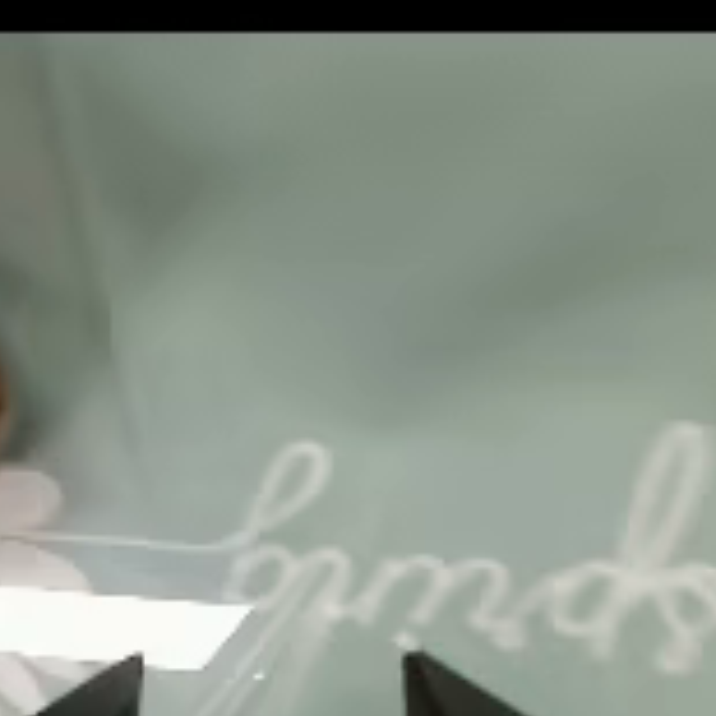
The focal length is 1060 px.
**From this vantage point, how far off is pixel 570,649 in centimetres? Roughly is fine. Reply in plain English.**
Around 20 cm.

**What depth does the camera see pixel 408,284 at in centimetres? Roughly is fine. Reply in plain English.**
Maybe 18 cm.

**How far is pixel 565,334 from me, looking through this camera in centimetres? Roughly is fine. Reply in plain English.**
It's about 18 cm away.

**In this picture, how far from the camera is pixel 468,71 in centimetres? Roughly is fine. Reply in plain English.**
17 cm or so.

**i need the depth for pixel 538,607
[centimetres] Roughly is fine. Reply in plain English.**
Close to 20 cm.

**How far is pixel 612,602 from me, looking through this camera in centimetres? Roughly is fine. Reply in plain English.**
Approximately 19 cm.

